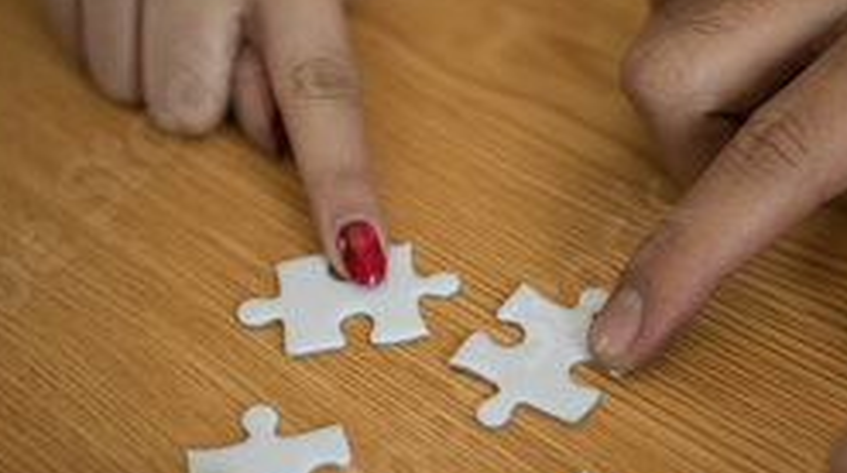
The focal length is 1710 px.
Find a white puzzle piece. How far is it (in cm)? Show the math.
Pixel: (344, 303)
Edges: (238, 317), (461, 286)
Size in the image = sqrt((461 - 238)^2 + (317 - 286)^2) = 225 px
Actual size: about 4.2 cm
Distance = focal length * actual size / size in the image = 1710 * 4.2 / 225 = 31.9 cm
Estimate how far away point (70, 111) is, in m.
0.358
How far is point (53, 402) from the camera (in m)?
0.306
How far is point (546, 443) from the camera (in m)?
0.300
